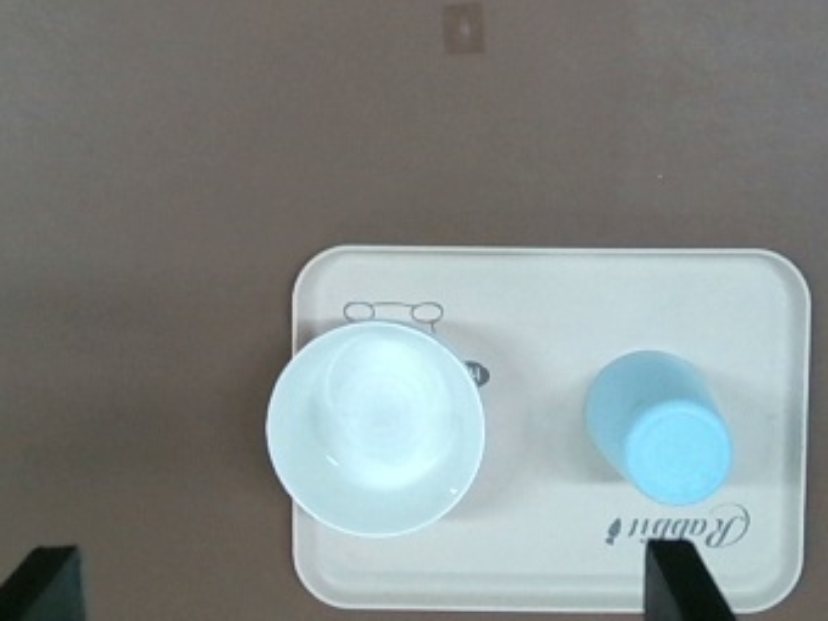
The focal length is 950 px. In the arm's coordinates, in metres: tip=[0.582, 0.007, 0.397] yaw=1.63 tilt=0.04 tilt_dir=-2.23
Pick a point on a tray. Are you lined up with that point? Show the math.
Tray: at (549, 534)
Going straight down, the gripper lands at: (434, 267)
Gap right in the image ≈ 0.066 m
Gap up in the image ≈ -0.163 m
Image right, in the arm's axes = (cos(yaw), sin(yaw)) = (cos(1.63), sin(1.63)) = (-0.059, 0.998)
Image up, in the arm's axes = (-sin(yaw), cos(yaw)) = (-0.998, -0.059)
Move = gap right × image right + gap up × image up = 0.066 × (-0.059, 0.998) + (-0.163) × (-0.998, -0.059) = (0.159, 0.075) m
Target = tip + move = (0.582, 0.007) + (0.159, 0.075) = (0.741, 0.082) m
Length of the move = √(0.159² + 0.075²) = 0.176 m
Lined up (within 0.02 m)? 0.176 ≥ 0.02, so no
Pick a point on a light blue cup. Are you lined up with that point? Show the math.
Light blue cup: at (656, 424)
Going straight down, the gripper lands at: (434, 267)
Gap right in the image ≈ 0.114 m
Gap up in the image ≈ -0.072 m
Image right, in the arm's axes = (cos(yaw), sin(yaw)) = (cos(1.63), sin(1.63)) = (-0.059, 0.998)
Image up, in the arm's axes = (-sin(yaw), cos(yaw)) = (-0.998, -0.059)
Move = gap right × image right + gap up × image up = 0.114 × (-0.059, 0.998) + (-0.072) × (-0.998, -0.059) = (0.065, 0.118) m
Target = tip + move = (0.582, 0.007) + (0.065, 0.118) = (0.647, 0.125) m
Length of the move = √(0.065² + 0.118²) = 0.135 m
Lined up (within 0.02 m)? 0.135 ≥ 0.02, so no
